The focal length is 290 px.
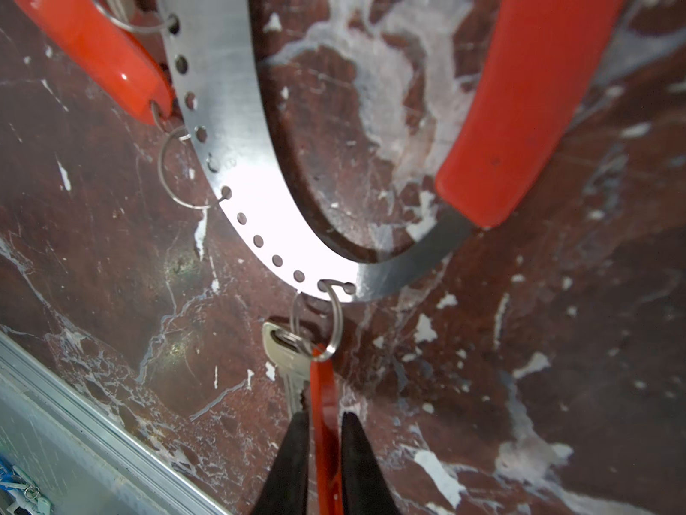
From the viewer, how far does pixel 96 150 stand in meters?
0.10

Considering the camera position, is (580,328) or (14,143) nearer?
(580,328)

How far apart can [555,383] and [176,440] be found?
20.7 centimetres

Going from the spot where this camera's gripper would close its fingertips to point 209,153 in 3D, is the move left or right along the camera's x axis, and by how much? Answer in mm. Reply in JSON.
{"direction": "left", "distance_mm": 31}

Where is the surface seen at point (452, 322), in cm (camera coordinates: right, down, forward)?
(3.0, 1.7, 8.5)

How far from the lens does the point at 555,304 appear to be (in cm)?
7.4

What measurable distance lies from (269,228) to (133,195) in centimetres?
6.3

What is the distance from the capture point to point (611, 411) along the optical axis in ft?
0.26

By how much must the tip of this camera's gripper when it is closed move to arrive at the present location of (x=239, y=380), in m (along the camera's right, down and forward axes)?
(-0.040, 0.002, 0.036)

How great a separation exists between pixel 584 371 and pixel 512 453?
3.6 centimetres

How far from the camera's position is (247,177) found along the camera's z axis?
0.270 feet

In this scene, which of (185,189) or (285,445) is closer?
(285,445)

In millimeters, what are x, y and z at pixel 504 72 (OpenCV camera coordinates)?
(30, -32, 57)

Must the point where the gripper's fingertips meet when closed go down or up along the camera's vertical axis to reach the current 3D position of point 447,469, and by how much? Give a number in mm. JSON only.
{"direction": "down", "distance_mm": 21}

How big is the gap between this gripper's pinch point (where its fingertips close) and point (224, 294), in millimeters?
57

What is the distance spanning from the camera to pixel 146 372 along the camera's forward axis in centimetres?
15.7

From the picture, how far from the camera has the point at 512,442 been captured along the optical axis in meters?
0.09

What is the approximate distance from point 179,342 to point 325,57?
129 millimetres

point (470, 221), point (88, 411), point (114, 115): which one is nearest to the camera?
point (470, 221)

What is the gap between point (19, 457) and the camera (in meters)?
0.38

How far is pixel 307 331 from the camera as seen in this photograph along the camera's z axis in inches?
4.10

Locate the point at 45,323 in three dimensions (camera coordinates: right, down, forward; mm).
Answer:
(-203, 42, 181)

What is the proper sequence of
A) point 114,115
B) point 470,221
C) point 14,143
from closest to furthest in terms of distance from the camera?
point 470,221 < point 114,115 < point 14,143

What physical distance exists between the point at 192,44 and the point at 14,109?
4.06 inches

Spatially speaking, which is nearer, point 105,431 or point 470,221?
point 470,221

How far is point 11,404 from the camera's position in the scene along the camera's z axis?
0.28 metres
